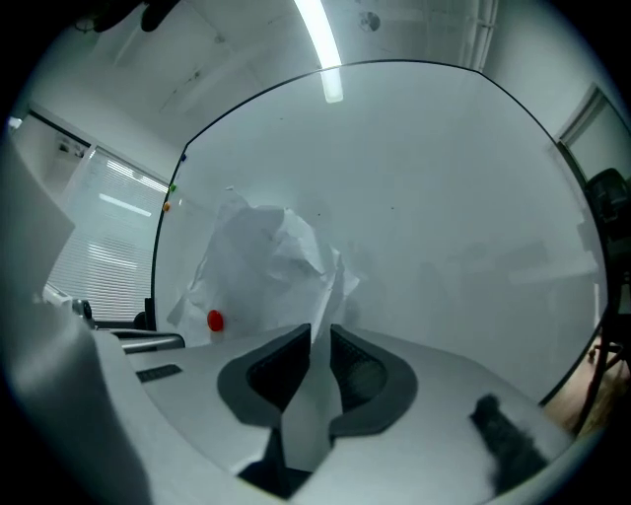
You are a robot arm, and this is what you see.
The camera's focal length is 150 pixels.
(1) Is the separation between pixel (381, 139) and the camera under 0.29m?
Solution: Yes
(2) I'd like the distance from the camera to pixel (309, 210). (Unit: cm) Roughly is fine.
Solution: 17cm
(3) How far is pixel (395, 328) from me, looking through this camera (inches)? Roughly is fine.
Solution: 5in
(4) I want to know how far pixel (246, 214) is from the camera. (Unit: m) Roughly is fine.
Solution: 0.19m
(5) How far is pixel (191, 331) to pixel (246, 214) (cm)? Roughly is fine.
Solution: 21cm
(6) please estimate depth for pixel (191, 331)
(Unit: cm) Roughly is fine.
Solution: 18cm
